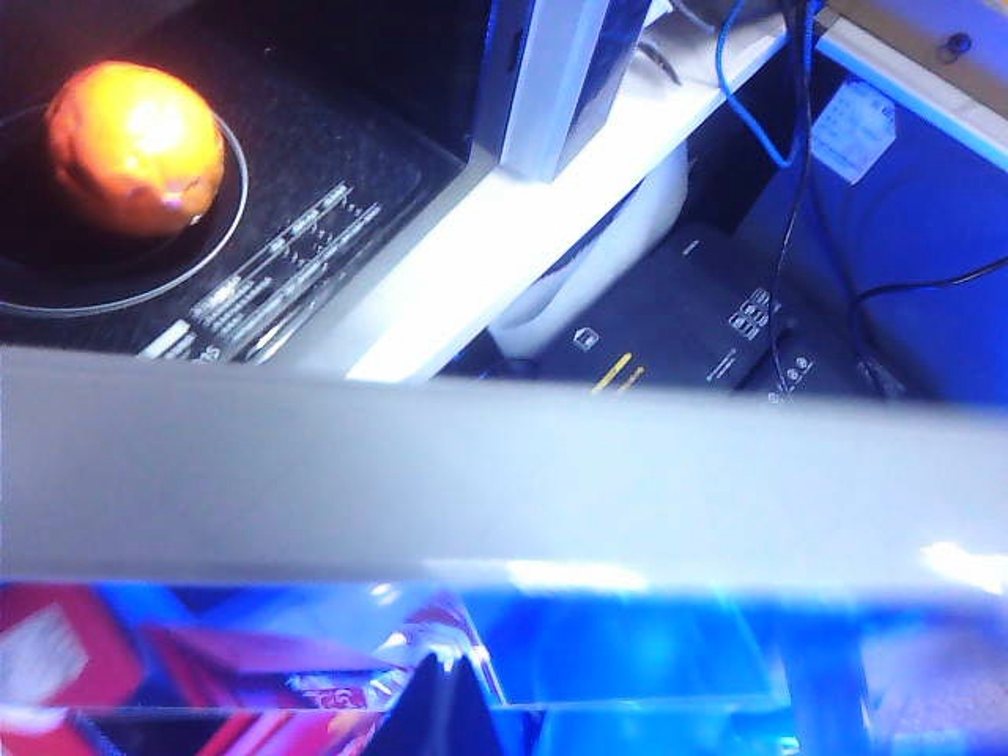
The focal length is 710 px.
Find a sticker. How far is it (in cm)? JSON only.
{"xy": [856, 126], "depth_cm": 68.7}
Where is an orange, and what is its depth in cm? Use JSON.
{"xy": [134, 137], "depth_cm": 30.8}
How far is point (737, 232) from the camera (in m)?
0.838
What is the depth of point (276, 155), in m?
0.408
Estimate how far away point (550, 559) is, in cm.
10.4
